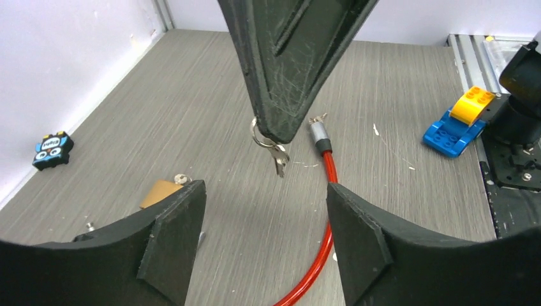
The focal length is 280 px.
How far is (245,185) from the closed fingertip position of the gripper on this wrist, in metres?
0.28

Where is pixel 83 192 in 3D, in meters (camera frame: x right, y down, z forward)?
(-0.299, 0.063, 0.437)

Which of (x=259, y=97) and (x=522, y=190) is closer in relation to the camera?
(x=259, y=97)

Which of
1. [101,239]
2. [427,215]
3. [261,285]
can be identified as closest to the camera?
[101,239]

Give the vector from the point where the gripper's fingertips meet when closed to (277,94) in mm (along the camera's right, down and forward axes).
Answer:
(6, -42, -39)

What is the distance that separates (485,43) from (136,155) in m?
0.75

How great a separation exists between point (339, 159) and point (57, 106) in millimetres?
527

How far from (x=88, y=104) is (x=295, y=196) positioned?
1.563ft

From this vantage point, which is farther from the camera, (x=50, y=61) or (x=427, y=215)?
(x=50, y=61)

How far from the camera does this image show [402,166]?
1.373 ft

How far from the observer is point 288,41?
111 mm

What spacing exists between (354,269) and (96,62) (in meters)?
0.67

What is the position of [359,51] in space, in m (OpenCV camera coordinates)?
(0.200, -0.230, 0.617)

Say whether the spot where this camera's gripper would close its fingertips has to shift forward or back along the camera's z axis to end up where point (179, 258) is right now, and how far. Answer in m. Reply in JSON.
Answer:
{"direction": "back", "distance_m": 0.041}

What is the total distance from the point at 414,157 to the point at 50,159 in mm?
600

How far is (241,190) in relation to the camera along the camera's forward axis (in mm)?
416

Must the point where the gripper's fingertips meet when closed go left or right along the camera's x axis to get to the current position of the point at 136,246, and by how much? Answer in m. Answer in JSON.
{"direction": "left", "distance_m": 0.033}

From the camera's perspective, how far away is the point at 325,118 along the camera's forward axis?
1.621 ft

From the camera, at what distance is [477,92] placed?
39.3 cm

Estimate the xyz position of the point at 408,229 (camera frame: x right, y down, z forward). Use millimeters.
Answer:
(41, 23, 82)

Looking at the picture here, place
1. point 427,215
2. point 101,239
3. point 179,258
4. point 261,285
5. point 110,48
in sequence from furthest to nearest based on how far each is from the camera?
1. point 110,48
2. point 427,215
3. point 261,285
4. point 179,258
5. point 101,239

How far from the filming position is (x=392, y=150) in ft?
1.44

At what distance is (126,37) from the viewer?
652 mm

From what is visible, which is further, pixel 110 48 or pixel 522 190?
pixel 110 48

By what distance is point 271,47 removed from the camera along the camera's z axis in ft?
0.36

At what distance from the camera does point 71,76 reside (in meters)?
0.53

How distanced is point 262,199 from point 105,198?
0.808 ft
